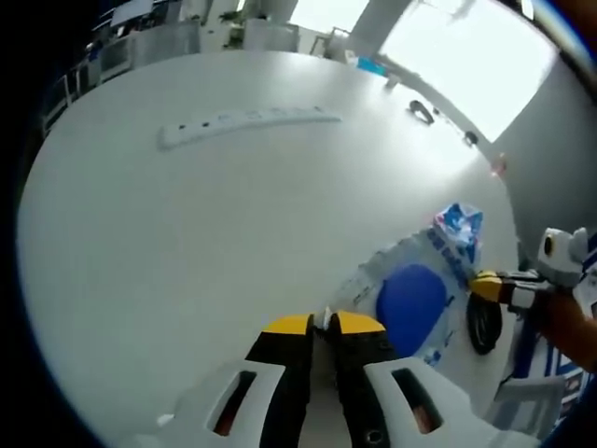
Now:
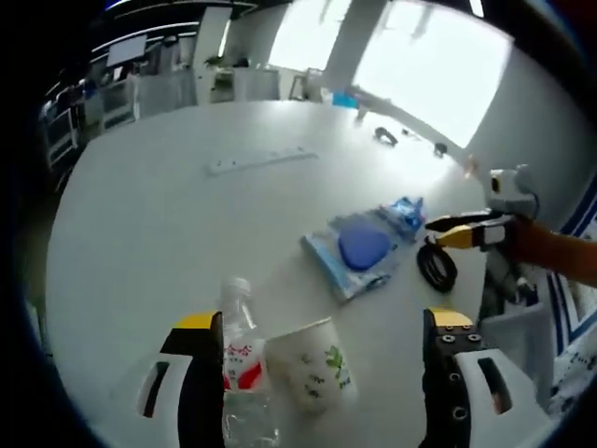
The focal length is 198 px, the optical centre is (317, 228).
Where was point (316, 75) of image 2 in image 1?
[341, 37]
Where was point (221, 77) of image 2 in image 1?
[236, 34]
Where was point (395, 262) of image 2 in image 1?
[447, 328]
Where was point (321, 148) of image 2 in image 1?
[348, 113]
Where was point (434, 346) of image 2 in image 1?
on the gripper
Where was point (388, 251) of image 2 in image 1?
[443, 310]
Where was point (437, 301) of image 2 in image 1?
[474, 370]
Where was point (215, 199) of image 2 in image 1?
[156, 197]
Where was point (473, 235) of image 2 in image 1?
moved
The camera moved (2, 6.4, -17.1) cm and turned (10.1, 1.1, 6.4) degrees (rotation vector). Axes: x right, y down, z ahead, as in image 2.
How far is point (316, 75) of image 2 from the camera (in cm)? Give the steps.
Same point in image 1: (341, 37)
Lens distortion: too large to triangulate
Estimated depth ≈ 149.0 cm
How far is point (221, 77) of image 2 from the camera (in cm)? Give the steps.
Same point in image 1: (236, 34)
Lens distortion: too large to triangulate
Estimated depth ≈ 280.2 cm
